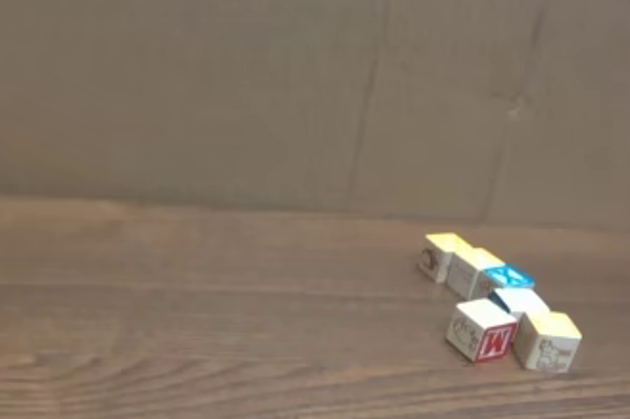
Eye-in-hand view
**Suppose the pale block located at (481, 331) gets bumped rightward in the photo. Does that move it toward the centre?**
No.

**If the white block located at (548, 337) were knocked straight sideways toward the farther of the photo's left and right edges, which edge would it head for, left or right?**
Left.

